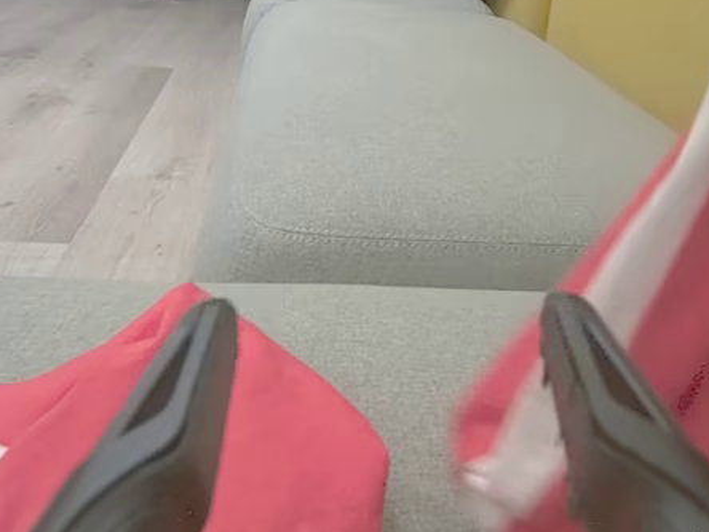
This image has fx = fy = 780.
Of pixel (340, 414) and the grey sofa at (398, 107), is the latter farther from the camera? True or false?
true
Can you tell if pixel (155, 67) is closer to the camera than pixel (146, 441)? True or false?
false
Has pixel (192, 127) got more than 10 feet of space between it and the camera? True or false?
false
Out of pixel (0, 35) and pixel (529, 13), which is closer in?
pixel (529, 13)
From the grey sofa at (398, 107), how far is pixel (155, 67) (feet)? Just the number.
5.6
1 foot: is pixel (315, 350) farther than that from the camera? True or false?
true
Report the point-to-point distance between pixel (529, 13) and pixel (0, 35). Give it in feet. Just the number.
5.8
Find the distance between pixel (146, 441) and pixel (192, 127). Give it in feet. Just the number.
6.2
